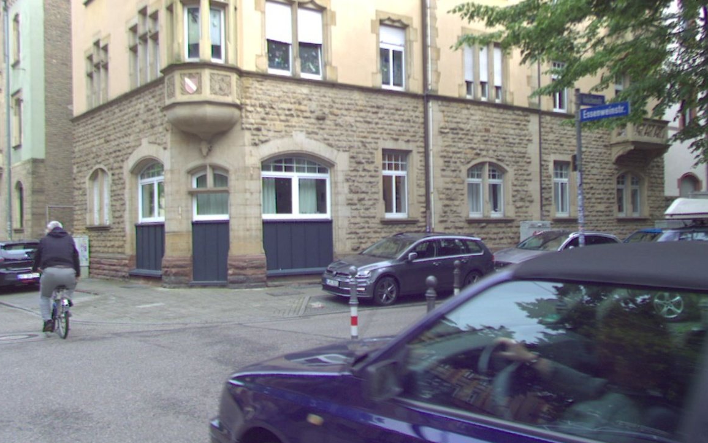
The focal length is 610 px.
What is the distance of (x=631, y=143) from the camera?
22.9 metres

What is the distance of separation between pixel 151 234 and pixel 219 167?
119 inches

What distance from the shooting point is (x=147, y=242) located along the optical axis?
676 inches

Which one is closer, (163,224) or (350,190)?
(163,224)

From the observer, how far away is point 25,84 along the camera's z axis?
2633cm

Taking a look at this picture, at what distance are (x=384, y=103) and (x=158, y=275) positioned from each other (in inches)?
311

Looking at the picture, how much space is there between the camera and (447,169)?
62.0 feet

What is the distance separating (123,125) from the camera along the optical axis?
1798cm

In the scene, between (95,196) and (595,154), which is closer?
(95,196)

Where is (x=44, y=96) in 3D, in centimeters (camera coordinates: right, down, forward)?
(-1320, -518, 2616)

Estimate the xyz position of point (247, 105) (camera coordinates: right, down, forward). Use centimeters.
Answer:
(-269, -287, 1553)

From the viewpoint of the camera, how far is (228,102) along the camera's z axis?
14.9 m

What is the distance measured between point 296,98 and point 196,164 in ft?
10.2

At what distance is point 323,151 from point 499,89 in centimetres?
735

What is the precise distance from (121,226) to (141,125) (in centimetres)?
316

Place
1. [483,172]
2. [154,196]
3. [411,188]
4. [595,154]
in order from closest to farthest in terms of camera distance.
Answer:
1. [154,196]
2. [411,188]
3. [483,172]
4. [595,154]

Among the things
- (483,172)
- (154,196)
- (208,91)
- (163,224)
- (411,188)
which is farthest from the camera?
(483,172)

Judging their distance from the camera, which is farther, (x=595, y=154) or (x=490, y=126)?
(x=595, y=154)

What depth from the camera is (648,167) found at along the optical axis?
24931 mm

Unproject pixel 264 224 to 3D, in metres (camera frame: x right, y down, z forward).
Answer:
(-2.31, 0.09, 15.89)

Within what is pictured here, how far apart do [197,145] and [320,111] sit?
3.40 m

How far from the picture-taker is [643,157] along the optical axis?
24.7 metres

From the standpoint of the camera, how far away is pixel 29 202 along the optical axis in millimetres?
25879
